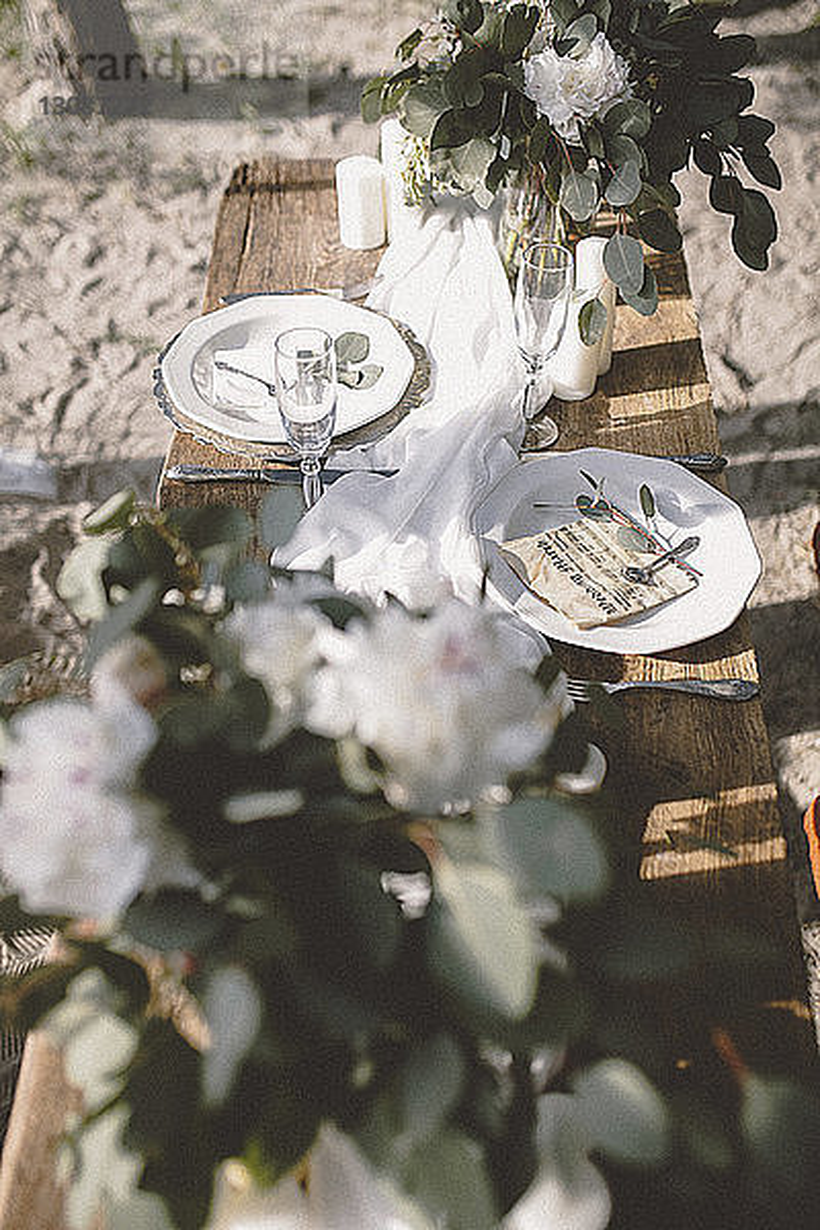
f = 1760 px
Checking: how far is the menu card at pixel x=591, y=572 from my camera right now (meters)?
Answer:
1.611
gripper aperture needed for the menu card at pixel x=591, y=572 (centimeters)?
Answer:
9.8
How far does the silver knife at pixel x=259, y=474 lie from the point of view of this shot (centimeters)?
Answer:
171.9
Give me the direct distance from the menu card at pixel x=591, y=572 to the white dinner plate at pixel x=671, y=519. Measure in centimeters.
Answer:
11.7
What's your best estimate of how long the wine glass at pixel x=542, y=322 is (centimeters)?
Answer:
19.6
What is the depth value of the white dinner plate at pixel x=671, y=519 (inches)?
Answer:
66.0
